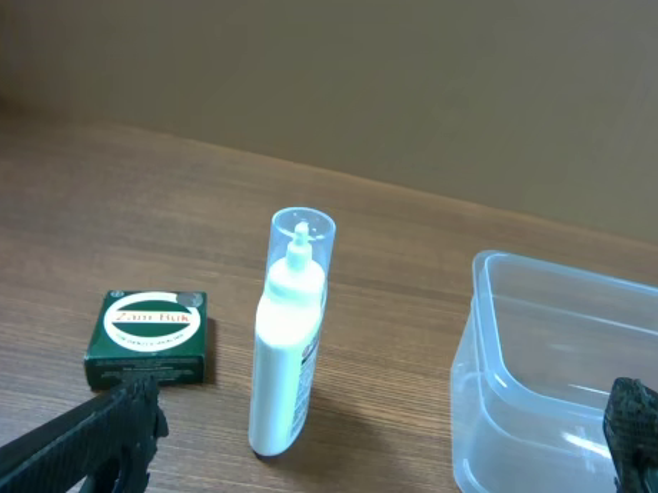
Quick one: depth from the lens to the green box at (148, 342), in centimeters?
27.6 centimeters
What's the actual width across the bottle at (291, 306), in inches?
1.2 inches
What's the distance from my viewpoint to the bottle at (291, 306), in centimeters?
21.3 centimeters
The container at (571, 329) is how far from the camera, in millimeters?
329 millimeters
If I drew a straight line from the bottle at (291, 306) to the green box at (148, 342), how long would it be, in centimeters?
12.2 centimeters
